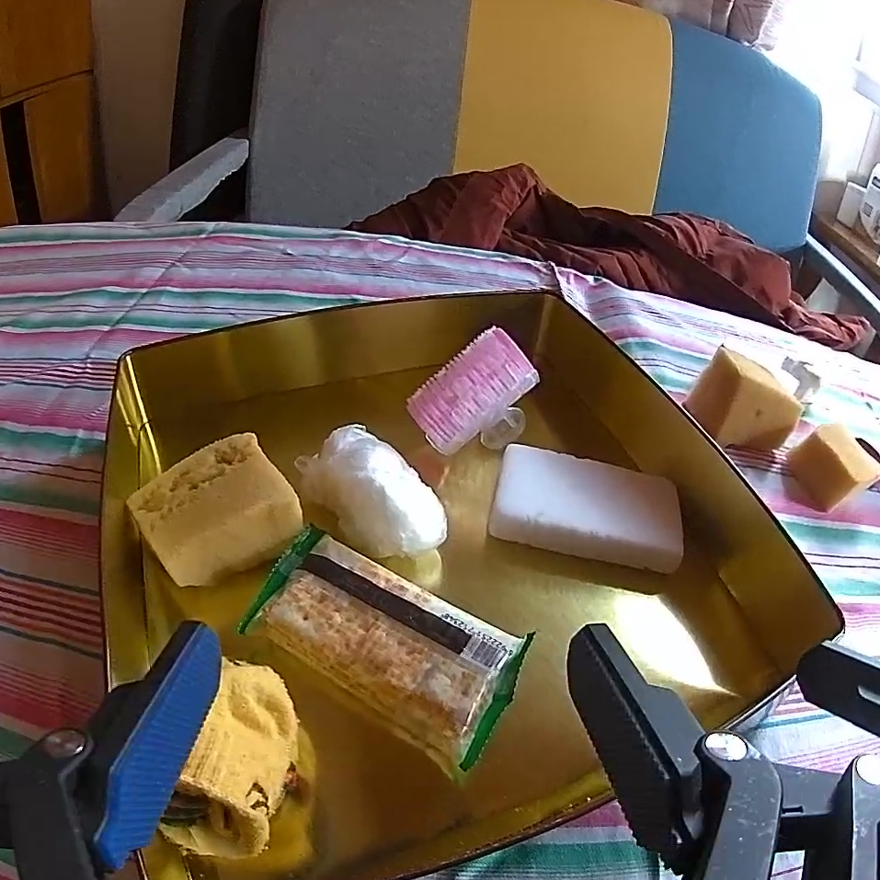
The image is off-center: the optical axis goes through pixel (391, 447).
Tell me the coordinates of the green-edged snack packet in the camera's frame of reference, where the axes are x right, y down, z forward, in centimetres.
1.5, 7.0, 19.1
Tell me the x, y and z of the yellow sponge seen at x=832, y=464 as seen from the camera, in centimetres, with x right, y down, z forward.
29.8, -0.7, 29.7
